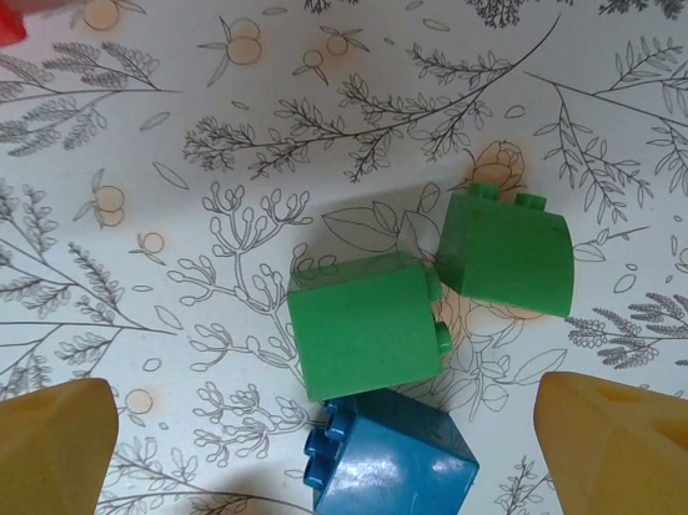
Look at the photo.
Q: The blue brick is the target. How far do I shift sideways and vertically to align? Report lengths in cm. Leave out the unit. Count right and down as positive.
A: [1.9, 4.9]
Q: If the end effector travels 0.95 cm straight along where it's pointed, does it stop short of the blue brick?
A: Yes
